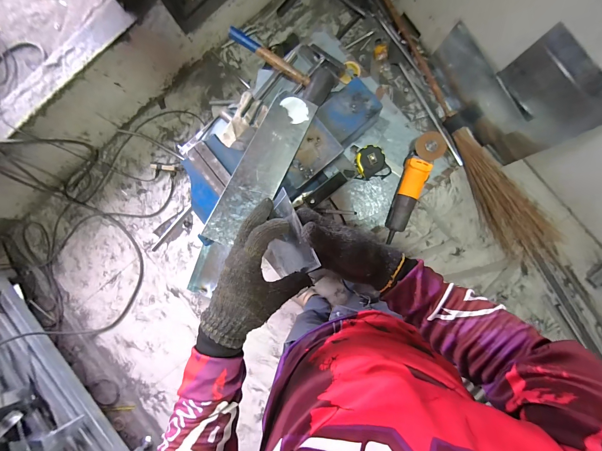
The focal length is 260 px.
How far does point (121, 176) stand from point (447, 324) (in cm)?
159.7

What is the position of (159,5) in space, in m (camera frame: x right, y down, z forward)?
(-0.559, -0.869, 1.018)

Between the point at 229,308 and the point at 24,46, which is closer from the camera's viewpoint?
the point at 229,308

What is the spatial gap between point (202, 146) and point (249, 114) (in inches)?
9.74

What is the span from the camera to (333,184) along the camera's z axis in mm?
778

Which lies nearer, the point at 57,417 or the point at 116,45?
the point at 116,45

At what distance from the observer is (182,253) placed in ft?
4.54

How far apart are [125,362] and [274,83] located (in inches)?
61.82

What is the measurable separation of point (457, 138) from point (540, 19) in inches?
18.69

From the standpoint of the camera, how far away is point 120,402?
137.7cm

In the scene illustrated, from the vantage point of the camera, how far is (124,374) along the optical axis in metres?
1.39

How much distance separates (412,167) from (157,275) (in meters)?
1.34

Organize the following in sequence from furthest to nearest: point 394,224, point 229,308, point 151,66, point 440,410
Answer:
point 151,66 → point 394,224 → point 229,308 → point 440,410

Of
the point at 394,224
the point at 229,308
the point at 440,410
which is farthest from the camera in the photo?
the point at 394,224

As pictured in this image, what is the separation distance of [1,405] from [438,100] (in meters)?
2.38

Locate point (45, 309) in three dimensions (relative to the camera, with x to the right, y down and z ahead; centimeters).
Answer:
(-141.6, 46.7, 143.1)

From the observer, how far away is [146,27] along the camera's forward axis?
1.06m

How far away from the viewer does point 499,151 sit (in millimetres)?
1219

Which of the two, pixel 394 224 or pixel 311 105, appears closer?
pixel 311 105

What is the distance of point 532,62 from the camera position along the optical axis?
91.0 cm

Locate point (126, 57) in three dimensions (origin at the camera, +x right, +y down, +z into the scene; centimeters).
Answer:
(-74.8, -72.1, 111.0)

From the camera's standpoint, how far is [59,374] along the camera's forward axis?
1288 millimetres

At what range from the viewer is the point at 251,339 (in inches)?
53.32
